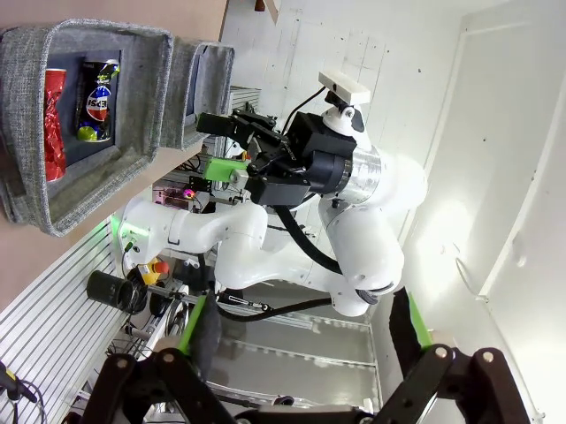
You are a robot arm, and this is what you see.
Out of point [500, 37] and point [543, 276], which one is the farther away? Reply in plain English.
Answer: Point [500, 37] is further.
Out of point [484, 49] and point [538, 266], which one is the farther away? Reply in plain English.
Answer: Point [484, 49] is further.
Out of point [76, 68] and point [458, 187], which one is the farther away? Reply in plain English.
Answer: Point [458, 187] is further.
